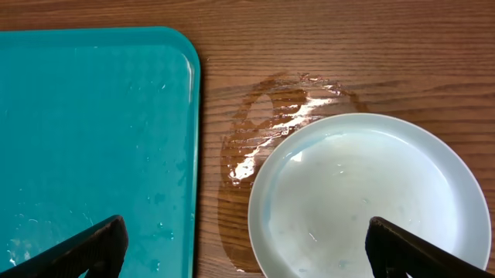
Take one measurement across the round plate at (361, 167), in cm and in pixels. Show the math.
True size ≈ 18.1 cm
Opposite edges: (249, 203), (479, 186)
Size in pixels = √((479 - 249)² + (203 - 186)²) = 231 px
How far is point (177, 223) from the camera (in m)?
0.265
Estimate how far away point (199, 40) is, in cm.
26.5
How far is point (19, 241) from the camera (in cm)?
29.9
